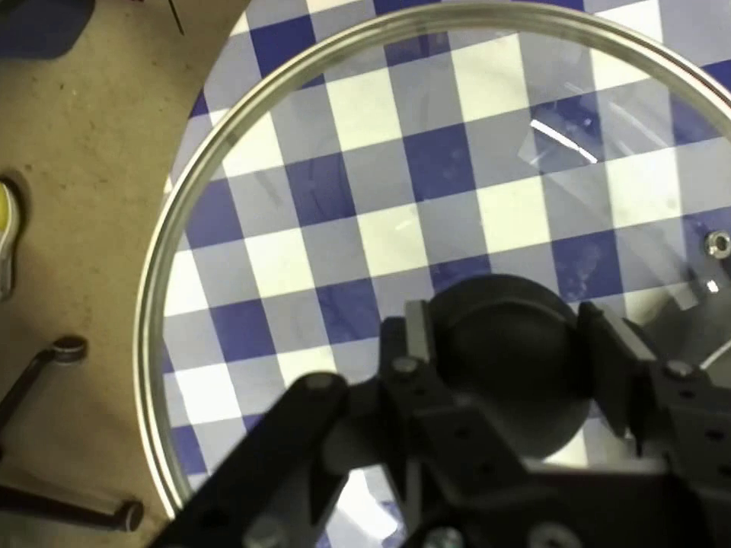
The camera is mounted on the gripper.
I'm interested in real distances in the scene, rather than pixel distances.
As the crow flies, the spot at pixel (4, 26) to the spot at pixel (528, 215) is 106.7 cm.
As for the spot at pixel (528, 215) and the spot at pixel (176, 207), the farther away is the spot at pixel (528, 215).
From the spot at pixel (486, 237) to the spot at pixel (298, 361) it is 16.3 cm.
